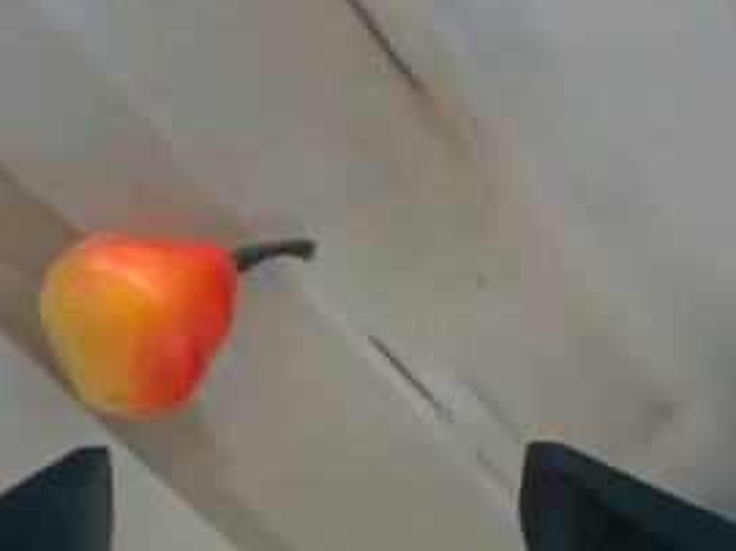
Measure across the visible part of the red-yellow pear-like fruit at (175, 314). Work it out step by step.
Real size ≈ 2.6 cm
Edge pixels: (172, 406), (178, 240)
Apparent size = √((178 − 172)² + (406 − 240)²) = 166 px
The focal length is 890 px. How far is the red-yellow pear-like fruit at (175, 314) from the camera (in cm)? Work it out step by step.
Distance from the camera = focal length × real size / apparent size = 890 × 2.6 / 166 = 13.9 cm
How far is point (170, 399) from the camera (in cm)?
13.9
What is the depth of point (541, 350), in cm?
17.2
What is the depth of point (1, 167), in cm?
14.9
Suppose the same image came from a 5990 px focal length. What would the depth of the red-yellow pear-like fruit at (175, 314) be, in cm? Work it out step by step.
Distance from the camera = focal length × real size / apparent size = 5990 × 2.6 / 166 = 93.8 cm
